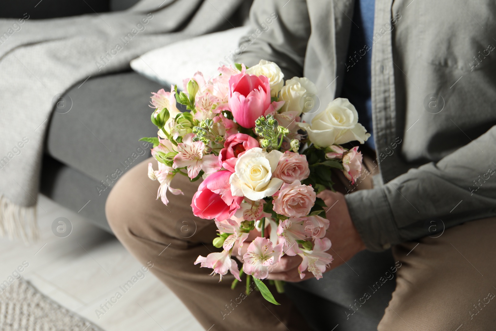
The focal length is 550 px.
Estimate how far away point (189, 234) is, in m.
0.940
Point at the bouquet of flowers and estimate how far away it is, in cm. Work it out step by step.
Pixel: (257, 163)
Edges: (201, 74), (318, 278)
Size in the image = √((318 - 201)² + (278 - 74)²) = 235 px
Actual size ≈ 29.1 cm
Depth = focal length · actual size / size in the image = 550 · 29.1 / 235 = 68.1 cm
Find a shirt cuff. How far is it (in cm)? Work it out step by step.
Pixel: (373, 218)
Edges: (359, 190), (388, 248)
Size in the image = √((388 - 359)² + (248 - 190)²) = 65 px
Actual size ≈ 10.0 cm
Depth = focal length · actual size / size in the image = 550 · 10.0 / 65 = 84.6 cm
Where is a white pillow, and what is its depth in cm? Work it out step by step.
Pixel: (190, 57)
Edges: (135, 71), (247, 30)
Size in the image = √((247 - 135)² + (71 - 30)²) = 119 px
Actual size ≈ 27.7 cm
Depth = focal length · actual size / size in the image = 550 · 27.7 / 119 = 128.0 cm
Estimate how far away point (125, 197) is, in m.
0.947
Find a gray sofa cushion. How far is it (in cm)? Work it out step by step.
Pixel: (103, 125)
Edges: (66, 164), (147, 80)
Size in the image = √((147 - 66)² + (164 - 80)²) = 117 px
Actual size ≈ 25.5 cm
Depth = focal length · actual size / size in the image = 550 · 25.5 / 117 = 119.9 cm
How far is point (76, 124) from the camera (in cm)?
120.1
